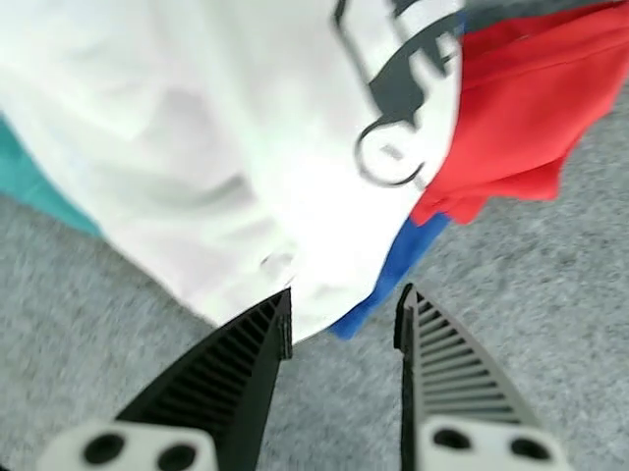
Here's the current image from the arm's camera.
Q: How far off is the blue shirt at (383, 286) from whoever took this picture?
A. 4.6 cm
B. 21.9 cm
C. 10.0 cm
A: B.
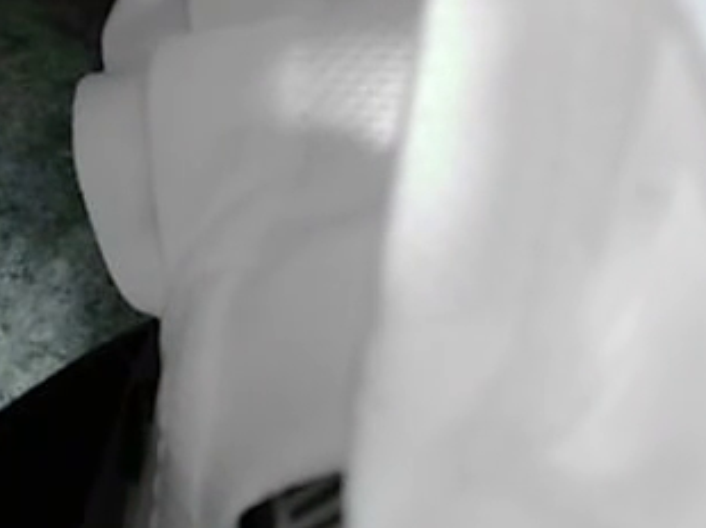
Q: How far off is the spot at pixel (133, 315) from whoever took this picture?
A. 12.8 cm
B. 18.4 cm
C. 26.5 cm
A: A.
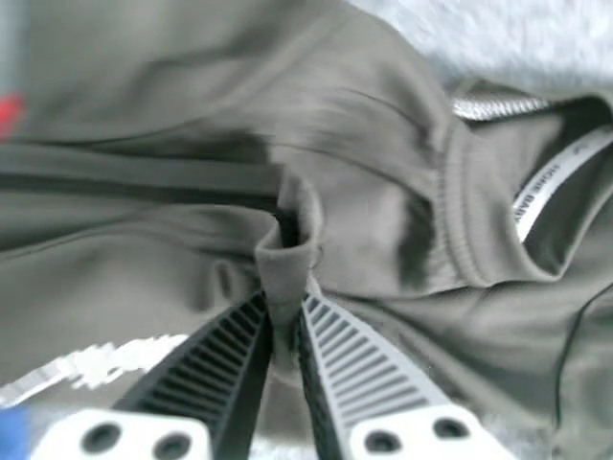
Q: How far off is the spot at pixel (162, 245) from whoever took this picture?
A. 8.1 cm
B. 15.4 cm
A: B.
